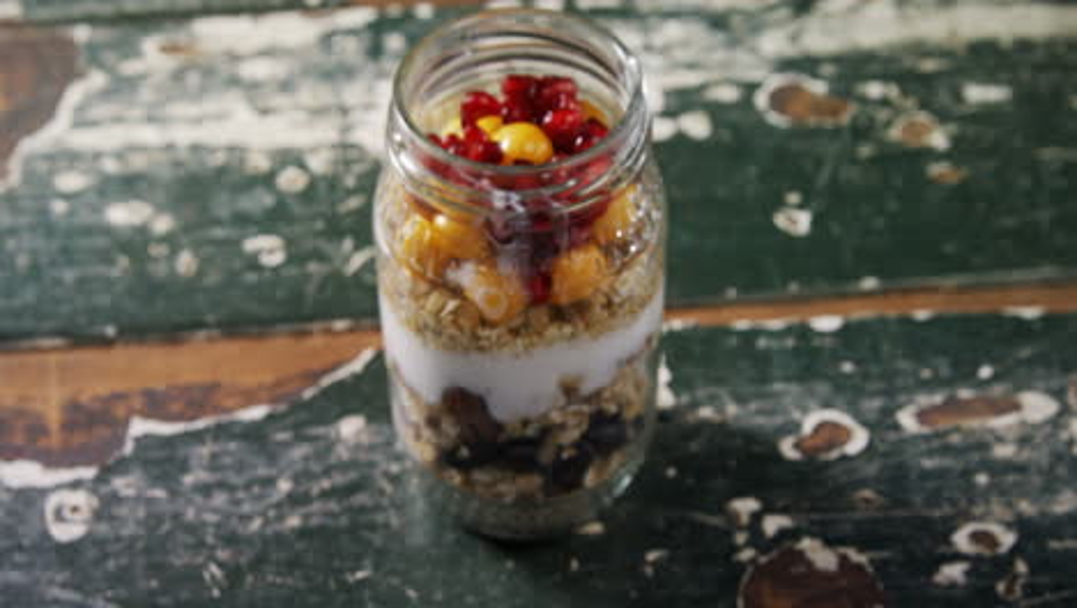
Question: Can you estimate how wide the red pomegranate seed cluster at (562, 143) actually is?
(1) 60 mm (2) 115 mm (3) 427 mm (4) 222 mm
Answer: 1

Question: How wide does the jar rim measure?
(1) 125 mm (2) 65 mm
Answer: 2

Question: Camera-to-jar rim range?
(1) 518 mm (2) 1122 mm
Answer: 1

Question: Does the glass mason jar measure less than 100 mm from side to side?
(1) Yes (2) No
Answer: 1

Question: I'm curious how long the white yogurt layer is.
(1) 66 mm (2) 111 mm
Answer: 1

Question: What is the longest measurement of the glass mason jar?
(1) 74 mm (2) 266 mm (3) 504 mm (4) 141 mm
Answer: 4

